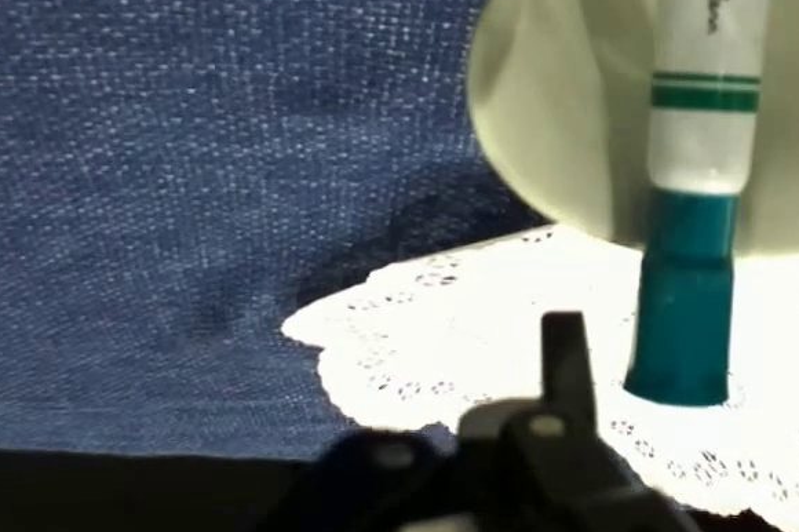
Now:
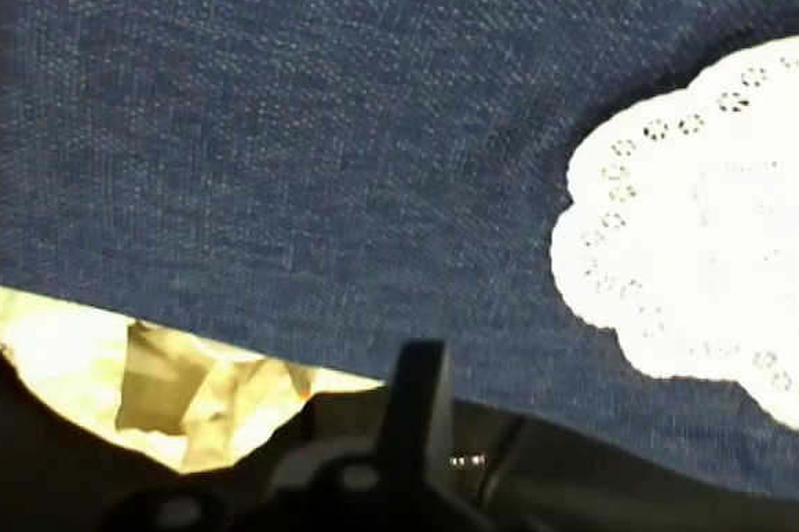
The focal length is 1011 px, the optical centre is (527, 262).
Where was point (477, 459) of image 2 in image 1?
hidden
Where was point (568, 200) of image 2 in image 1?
[314, 348]
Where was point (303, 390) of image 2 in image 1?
hidden
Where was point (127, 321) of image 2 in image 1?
hidden
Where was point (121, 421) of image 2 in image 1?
hidden
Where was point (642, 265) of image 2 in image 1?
[440, 375]
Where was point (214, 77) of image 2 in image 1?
out of view
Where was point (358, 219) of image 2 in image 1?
[109, 373]
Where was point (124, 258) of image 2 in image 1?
out of view
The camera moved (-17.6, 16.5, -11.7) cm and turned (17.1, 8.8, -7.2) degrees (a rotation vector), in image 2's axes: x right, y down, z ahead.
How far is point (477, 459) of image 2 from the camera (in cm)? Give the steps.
In image 1: hidden, so can't triangulate
Depth ≈ 108.7 cm
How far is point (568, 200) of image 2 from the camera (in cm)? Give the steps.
In image 1: (314, 348)
Lens distortion: small
Corrected for the turn = (314, 348) rotated by (-17.1, -8.8, 7.2) degrees = (91, 639)
Parallax in x = 91 - 568 = -477 px
Pixels from centre = 91 - 527 = -436 px
Depth = (focal length * move right - pixels from centre * move ahead) / parallax = (1011 * (-17.6) - (-436) * (-11.7)) / (-477) = (-17793.6 - 5101.2) / (-477) = -22894.8 / (-477) = 48.0 cm
